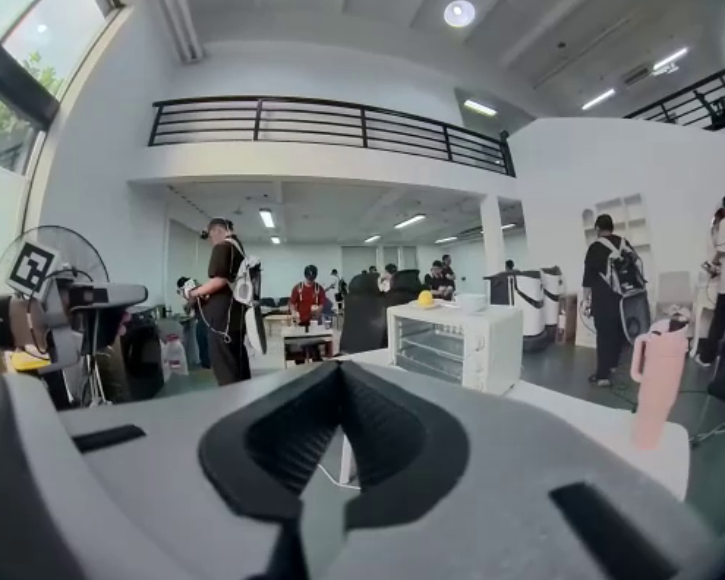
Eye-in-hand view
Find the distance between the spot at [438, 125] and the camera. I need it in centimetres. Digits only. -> 310.5
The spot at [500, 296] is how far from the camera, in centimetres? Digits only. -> 291.7
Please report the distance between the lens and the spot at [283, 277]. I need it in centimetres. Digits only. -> 605.1
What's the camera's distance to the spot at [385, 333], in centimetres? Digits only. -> 152.0
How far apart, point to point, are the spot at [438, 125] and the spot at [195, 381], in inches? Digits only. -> 208.0
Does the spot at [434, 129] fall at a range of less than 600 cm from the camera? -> Yes
